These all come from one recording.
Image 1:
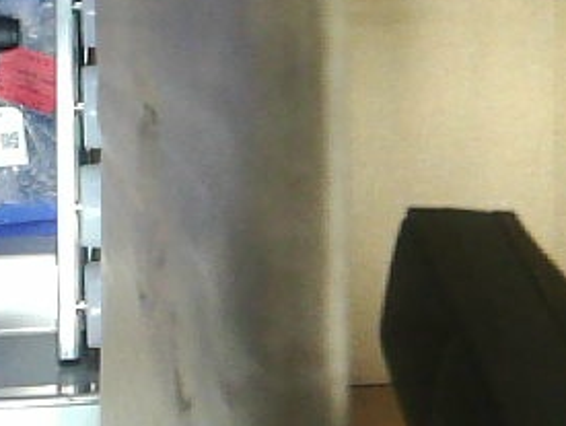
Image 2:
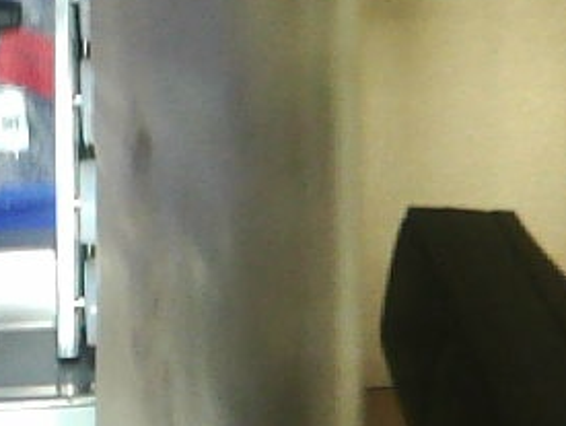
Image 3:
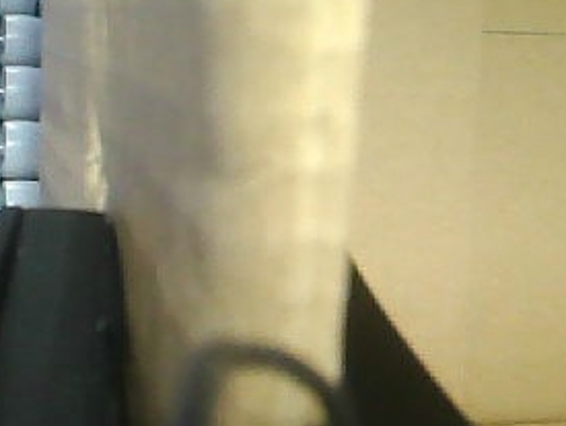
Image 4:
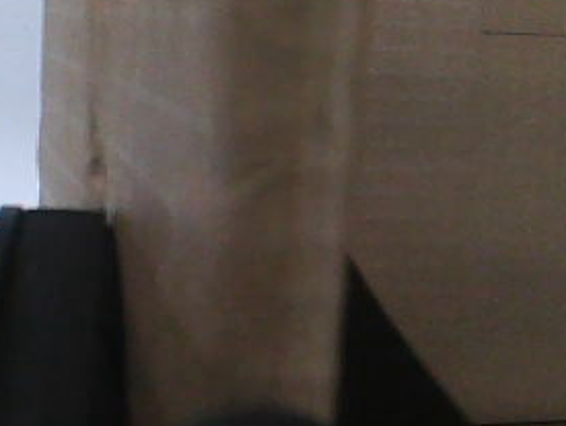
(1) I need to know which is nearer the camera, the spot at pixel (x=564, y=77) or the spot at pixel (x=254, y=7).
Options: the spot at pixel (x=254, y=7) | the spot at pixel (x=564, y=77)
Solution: the spot at pixel (x=254, y=7)
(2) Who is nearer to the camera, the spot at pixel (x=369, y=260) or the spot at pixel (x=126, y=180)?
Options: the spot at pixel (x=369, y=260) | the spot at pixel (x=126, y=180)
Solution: the spot at pixel (x=126, y=180)
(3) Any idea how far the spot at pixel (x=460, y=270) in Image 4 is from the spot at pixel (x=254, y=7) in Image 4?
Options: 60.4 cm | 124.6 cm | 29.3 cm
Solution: 29.3 cm
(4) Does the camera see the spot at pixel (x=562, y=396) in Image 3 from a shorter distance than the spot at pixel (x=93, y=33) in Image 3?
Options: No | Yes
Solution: No
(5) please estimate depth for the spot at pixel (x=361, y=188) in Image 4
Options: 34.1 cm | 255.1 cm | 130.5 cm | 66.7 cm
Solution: 34.1 cm
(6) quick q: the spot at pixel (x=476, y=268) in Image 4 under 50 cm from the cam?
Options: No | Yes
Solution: Yes
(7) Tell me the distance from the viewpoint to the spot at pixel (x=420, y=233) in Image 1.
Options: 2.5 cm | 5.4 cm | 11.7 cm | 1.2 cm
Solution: 11.7 cm
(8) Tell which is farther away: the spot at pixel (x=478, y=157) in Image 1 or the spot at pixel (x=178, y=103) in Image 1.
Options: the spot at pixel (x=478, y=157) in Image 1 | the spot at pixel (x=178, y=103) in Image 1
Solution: the spot at pixel (x=478, y=157) in Image 1
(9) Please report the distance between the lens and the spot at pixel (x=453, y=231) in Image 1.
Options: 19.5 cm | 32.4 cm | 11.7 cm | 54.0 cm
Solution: 11.7 cm
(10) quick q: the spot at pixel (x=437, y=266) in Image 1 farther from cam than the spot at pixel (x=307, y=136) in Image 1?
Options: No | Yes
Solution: Yes
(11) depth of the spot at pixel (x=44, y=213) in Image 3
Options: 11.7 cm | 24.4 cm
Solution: 11.7 cm
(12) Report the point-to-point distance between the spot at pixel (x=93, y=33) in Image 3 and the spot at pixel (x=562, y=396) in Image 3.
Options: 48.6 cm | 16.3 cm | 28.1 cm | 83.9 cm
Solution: 28.1 cm
